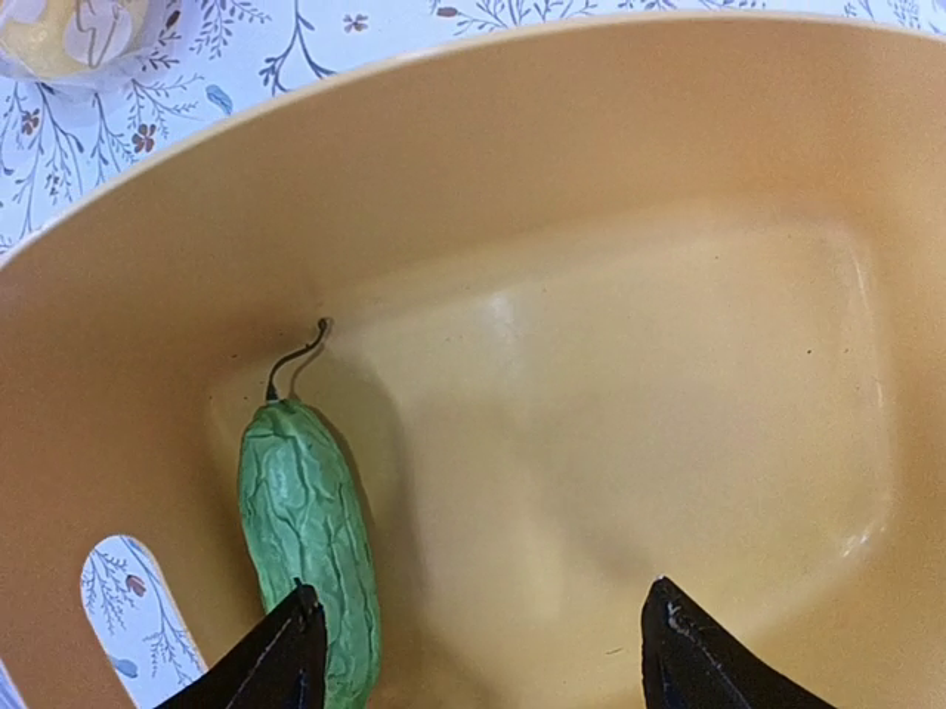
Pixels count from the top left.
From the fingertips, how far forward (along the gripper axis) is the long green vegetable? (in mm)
33
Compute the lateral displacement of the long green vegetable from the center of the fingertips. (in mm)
48 left
